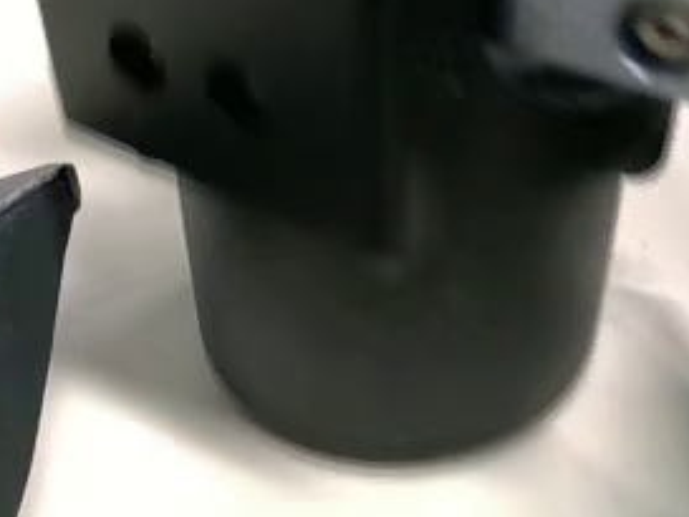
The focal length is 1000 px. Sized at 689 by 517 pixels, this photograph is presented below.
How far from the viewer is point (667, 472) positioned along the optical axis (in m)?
0.103

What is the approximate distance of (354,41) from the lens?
67 mm

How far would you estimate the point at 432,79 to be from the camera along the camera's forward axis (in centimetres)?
7.0

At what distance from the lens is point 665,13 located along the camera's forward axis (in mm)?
69

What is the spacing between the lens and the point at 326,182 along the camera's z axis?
0.248 feet

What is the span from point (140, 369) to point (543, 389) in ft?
0.144

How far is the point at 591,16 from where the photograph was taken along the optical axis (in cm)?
7.0

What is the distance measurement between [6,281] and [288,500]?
0.036 meters

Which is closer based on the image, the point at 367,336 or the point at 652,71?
the point at 652,71

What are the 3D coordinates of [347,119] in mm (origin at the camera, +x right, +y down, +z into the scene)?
(0, -10, 71)

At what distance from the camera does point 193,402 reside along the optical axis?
4.36 inches

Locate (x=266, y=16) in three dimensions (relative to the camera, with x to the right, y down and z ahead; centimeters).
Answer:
(-0.6, -1.7, 6.9)

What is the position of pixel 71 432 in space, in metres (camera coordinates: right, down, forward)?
(-0.029, 0.018, 0.108)

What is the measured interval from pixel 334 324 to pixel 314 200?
0.022 meters

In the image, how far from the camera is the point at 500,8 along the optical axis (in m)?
0.071

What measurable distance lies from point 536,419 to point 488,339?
0.015 m

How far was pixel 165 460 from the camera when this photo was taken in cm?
10.6
